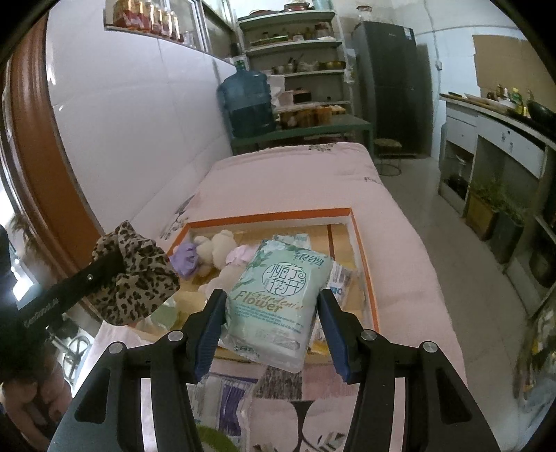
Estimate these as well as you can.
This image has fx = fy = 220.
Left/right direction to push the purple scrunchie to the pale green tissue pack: right.
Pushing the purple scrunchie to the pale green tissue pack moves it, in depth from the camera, closer
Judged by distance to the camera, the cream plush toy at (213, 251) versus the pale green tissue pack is farther.
